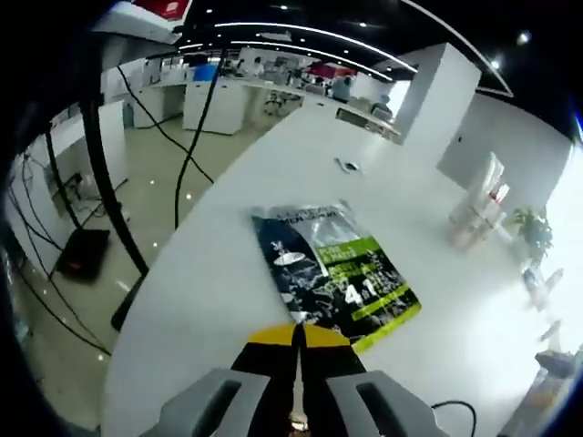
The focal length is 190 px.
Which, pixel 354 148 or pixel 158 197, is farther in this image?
pixel 158 197

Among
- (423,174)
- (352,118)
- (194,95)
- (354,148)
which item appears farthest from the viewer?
(352,118)

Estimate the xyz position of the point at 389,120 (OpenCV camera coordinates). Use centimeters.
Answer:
(172.8, -227.2, 295.5)

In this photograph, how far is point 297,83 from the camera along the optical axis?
11.756 ft

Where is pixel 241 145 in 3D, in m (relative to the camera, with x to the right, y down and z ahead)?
(-0.712, -1.126, 2.086)

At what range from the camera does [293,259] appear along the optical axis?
16.5cm

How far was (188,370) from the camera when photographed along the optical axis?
0.08m

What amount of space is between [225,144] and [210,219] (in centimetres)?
231.6

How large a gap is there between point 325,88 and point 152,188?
153.64 inches

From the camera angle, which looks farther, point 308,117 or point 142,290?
point 308,117

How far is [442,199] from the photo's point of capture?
1.506 ft

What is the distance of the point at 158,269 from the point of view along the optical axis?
0.12 metres

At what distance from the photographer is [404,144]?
2054 mm

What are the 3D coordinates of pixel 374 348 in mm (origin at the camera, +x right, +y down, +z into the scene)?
(59, 87, 127)

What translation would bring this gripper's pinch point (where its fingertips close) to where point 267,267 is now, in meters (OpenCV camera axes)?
(-0.024, -0.026, 0.031)

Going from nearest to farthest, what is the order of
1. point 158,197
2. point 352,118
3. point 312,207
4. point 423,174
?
point 312,207 → point 423,174 → point 158,197 → point 352,118

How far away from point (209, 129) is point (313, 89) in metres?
2.24

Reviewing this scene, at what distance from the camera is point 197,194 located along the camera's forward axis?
1.33 m

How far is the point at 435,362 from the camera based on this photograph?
12.3 centimetres

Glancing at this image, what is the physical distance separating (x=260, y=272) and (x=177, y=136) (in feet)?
9.28

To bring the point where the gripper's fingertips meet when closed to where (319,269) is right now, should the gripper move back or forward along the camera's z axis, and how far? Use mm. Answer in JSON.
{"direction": "forward", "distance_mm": 42}

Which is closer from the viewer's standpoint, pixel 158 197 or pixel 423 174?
pixel 423 174

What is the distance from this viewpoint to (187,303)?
0.11 metres

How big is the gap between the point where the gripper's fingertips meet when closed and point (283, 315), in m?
0.01

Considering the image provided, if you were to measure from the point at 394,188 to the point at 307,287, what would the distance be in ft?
1.04

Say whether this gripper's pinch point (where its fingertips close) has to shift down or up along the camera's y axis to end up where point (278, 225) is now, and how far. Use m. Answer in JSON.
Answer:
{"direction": "up", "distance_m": 0.062}

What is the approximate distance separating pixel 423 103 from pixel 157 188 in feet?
9.92
